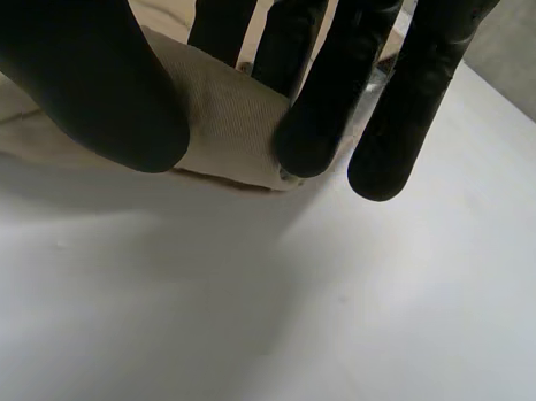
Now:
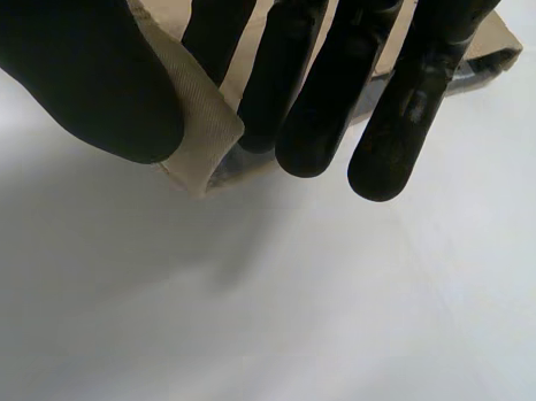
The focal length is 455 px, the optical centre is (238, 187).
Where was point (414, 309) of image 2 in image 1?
out of view
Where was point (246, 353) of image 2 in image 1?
out of view
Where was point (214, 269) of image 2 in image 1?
out of view
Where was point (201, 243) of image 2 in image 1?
out of view
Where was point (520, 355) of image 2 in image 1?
out of view
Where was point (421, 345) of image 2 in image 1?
out of view
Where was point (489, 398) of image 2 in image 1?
out of view
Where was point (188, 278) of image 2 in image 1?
out of view
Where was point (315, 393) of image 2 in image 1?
out of view
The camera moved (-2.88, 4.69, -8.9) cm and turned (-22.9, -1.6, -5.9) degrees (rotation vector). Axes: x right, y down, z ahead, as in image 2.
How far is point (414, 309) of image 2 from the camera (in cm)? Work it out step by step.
In image 1: out of view, so can't triangulate
Depth: about 24.1 cm
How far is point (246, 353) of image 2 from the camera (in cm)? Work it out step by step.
In image 1: out of view, so can't triangulate
Depth: about 19.2 cm
